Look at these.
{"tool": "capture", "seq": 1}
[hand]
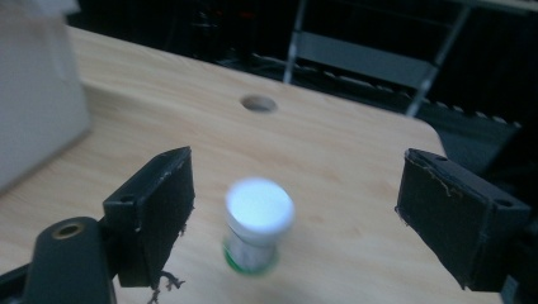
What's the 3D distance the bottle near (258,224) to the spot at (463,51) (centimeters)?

195.6

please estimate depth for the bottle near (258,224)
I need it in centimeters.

15.9

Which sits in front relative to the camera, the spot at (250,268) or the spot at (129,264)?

spot at (129,264)

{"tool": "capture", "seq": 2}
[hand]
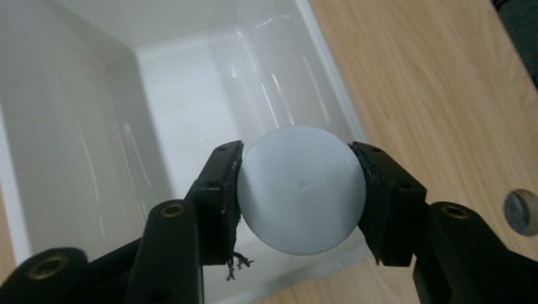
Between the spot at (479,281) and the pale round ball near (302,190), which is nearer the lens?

spot at (479,281)

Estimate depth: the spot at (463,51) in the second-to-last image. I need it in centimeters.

160.7

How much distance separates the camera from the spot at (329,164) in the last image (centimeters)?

8.6

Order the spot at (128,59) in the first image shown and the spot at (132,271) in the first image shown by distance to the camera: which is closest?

spot at (132,271) in the first image shown

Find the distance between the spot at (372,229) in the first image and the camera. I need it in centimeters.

23.7

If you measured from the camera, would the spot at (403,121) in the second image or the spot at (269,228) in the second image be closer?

spot at (269,228) in the second image

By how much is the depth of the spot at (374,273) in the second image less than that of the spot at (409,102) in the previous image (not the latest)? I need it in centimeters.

152.8

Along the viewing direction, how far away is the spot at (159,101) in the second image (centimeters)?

27.4

